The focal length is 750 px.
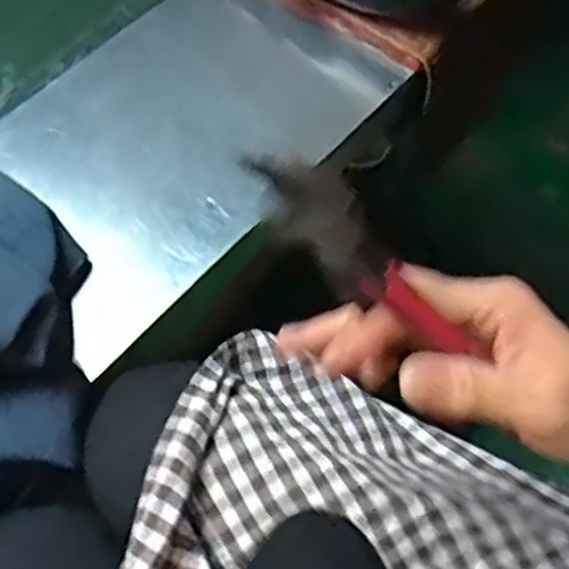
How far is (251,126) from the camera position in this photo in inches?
26.79

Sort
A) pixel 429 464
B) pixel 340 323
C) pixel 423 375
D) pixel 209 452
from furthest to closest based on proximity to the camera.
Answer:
pixel 429 464 > pixel 209 452 > pixel 340 323 > pixel 423 375

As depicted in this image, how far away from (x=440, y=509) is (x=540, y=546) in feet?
0.18

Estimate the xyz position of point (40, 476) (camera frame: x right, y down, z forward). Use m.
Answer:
(-0.158, 0.124, 0.476)

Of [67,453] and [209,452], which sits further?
[67,453]

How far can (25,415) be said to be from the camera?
490 millimetres

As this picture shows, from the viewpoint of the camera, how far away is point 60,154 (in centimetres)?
63.9

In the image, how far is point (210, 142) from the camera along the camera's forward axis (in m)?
0.66

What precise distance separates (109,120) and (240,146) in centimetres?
12.1

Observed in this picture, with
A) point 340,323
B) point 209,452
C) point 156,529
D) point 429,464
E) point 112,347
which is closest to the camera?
point 340,323

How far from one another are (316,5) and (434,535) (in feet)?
1.69

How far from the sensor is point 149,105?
689 mm

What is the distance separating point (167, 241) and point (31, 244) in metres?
0.13

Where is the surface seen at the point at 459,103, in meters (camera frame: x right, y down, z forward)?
(0.277, -0.289, 1.229)

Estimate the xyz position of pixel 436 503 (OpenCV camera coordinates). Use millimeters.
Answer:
(83, 121, 427)

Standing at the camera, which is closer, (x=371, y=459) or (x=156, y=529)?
(x=156, y=529)

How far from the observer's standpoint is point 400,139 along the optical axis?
4.002 feet

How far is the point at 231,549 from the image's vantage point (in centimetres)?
42.0

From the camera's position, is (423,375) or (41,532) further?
(41,532)

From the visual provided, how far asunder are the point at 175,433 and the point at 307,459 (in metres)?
0.08

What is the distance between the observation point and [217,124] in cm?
67.9

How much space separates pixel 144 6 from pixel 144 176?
23.2 cm

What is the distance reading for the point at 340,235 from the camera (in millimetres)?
283
